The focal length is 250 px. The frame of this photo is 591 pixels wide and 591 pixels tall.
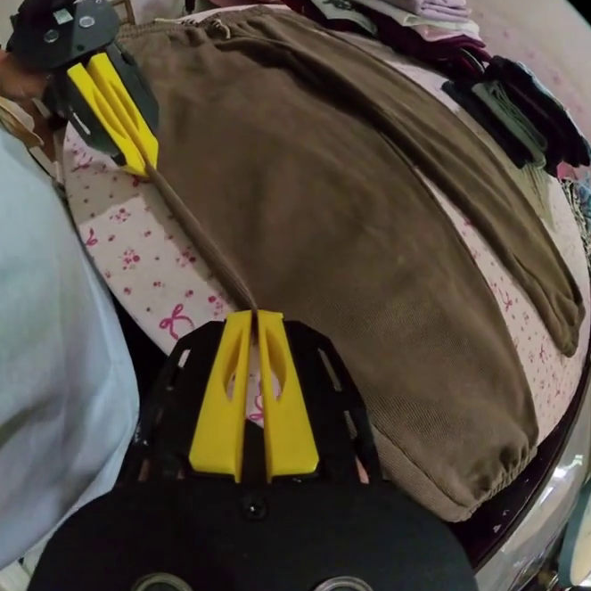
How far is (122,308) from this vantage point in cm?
18.3

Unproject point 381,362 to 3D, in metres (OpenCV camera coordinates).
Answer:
(0.074, 0.055, 0.202)

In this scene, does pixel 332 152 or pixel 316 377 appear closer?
pixel 316 377

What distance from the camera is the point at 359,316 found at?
20.8 centimetres

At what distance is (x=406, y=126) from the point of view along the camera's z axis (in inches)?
11.93

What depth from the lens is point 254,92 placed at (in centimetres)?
26.4

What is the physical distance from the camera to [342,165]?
0.254m

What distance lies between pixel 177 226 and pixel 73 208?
13.1cm

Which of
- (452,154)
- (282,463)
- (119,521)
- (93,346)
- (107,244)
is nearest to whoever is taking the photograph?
(119,521)

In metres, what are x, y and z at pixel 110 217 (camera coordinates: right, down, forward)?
(-0.176, -0.081, 0.193)

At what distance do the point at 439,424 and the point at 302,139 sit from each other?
32.2cm

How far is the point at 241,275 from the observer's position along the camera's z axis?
199 millimetres

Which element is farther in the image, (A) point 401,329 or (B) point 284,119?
(B) point 284,119

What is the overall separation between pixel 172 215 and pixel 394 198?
0.750 feet

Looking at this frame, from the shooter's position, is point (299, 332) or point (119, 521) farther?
point (299, 332)

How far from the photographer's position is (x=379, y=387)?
196 millimetres

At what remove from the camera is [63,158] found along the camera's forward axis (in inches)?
7.98

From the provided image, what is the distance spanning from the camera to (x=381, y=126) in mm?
281

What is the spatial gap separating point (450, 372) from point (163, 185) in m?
0.327

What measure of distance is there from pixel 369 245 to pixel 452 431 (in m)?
0.197

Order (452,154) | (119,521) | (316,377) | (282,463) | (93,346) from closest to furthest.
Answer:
1. (119,521)
2. (282,463)
3. (316,377)
4. (93,346)
5. (452,154)

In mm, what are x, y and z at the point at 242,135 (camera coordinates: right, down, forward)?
(-51, -177, 240)

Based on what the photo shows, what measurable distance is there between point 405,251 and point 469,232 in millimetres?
133
